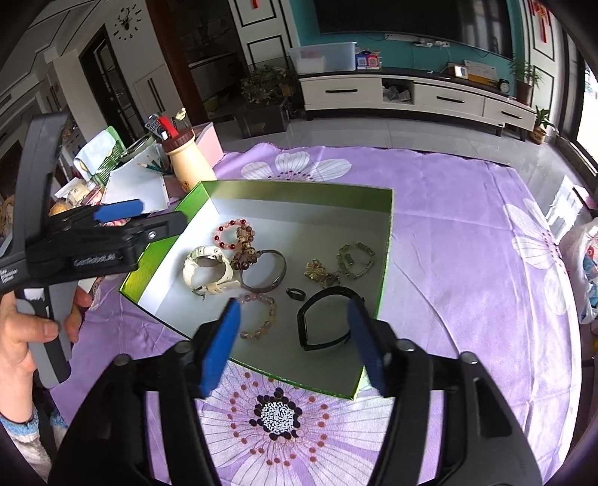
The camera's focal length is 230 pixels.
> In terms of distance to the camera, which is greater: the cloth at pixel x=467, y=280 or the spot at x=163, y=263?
spot at x=163, y=263
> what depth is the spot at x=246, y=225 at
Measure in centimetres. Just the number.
33.2
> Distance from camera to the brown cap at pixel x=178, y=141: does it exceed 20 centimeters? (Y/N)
Y
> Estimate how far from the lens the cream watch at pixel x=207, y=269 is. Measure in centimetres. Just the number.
29.7
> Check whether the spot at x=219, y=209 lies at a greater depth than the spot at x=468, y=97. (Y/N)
N
